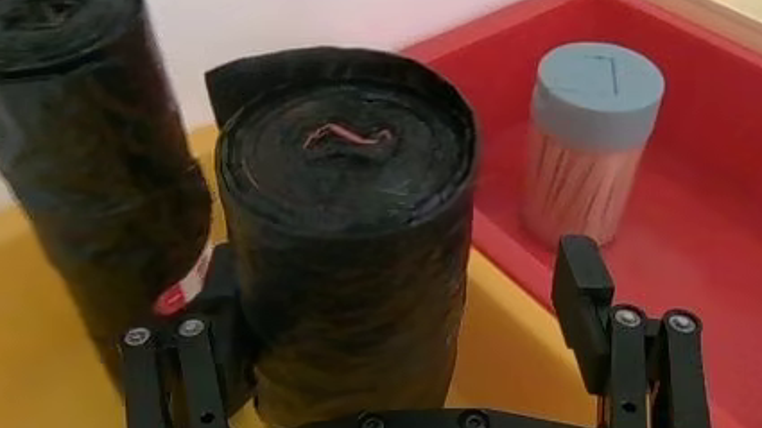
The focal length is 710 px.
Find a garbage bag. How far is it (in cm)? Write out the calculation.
Position in the image: (345, 147)
Opposite edges: (233, 246), (470, 214)
Size in pixels = √((470 - 233)² + (246 - 214)²) = 239 px
Actual size ≈ 4.1 cm
Depth = focal length × actual size / size in pixels = 710 × 4.1 / 239 = 12.2 cm
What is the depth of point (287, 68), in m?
0.142
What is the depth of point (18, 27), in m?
0.156
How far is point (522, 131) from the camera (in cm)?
38.4
